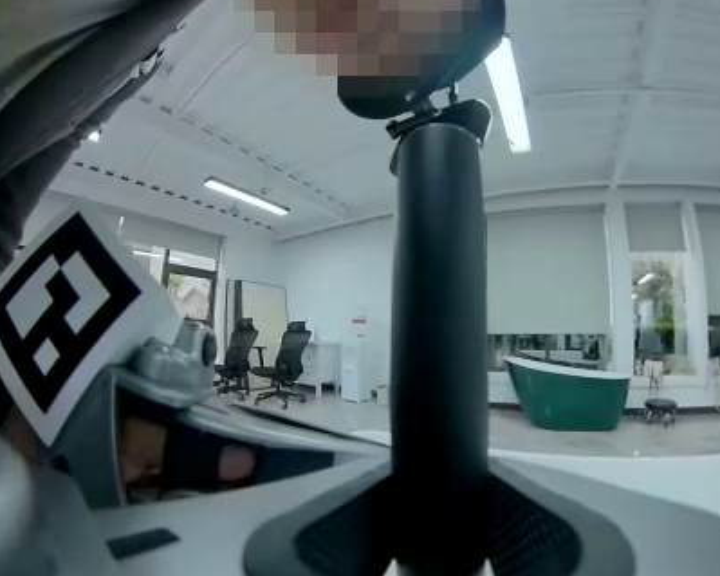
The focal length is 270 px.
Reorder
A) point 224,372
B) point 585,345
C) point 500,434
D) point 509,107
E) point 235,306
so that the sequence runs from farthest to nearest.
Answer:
point 235,306 → point 224,372 → point 585,345 → point 500,434 → point 509,107

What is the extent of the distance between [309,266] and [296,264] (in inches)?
13.34

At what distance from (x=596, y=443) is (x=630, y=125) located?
2.78 meters

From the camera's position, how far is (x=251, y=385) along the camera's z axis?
4.22 m

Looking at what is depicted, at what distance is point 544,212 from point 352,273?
291.5 cm

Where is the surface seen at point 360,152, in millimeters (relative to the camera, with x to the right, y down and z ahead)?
(-56, -1521, 3022)

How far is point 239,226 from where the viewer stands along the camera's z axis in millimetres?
4989

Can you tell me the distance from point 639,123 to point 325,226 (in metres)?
4.38

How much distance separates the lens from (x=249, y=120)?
2548 mm

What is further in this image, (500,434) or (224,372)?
(224,372)

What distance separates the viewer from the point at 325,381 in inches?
156.96

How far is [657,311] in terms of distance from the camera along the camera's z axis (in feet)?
6.09

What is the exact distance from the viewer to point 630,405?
70.15 inches

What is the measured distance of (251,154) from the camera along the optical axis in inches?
122.15

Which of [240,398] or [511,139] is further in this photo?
[240,398]

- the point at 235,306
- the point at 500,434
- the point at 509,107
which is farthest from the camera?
the point at 235,306

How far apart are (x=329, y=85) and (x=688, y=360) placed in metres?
4.63

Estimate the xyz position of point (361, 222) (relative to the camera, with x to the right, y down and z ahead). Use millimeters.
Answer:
(8, -1040, 4442)

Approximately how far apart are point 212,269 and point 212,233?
0.61m

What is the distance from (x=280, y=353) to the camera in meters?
3.70

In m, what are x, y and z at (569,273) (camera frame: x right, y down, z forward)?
(2.435, -0.236, 2.592)

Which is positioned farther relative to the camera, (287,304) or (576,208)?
(287,304)

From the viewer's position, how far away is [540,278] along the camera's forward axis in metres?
2.79
